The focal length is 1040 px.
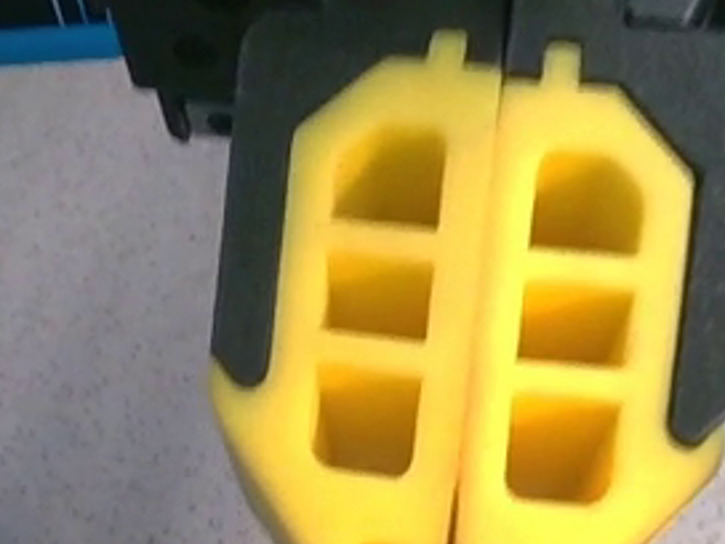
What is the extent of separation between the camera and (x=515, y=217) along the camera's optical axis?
0.099m

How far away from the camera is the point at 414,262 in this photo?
0.100 m

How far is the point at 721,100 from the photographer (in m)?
0.102

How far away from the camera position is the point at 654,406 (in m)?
0.097

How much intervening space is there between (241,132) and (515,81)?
2.7 cm

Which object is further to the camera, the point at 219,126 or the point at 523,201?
the point at 219,126

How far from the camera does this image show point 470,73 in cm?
10.4

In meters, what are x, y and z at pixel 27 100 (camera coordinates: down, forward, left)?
(-0.107, 0.670, 0.211)

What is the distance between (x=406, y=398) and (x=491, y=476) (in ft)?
0.038

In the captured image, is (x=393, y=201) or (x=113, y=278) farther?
(x=113, y=278)

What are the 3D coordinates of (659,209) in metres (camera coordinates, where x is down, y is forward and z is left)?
(-0.006, 0.100, -0.028)

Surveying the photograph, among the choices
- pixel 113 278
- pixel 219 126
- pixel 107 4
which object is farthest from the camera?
pixel 113 278

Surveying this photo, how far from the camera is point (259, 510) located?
10.2 cm

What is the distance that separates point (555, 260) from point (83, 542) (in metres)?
0.332

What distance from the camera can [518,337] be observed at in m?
0.106

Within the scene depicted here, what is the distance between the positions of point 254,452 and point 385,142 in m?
0.033

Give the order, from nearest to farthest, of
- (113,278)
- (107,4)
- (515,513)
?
(515,513)
(107,4)
(113,278)

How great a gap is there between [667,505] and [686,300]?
0.020m

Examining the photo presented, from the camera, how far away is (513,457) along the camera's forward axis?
107 mm

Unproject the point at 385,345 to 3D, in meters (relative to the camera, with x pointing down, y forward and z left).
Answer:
(0.007, 0.099, -0.002)

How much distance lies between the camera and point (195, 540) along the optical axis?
38.3 cm

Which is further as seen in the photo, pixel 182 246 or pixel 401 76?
pixel 182 246

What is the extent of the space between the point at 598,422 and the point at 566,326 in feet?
0.034
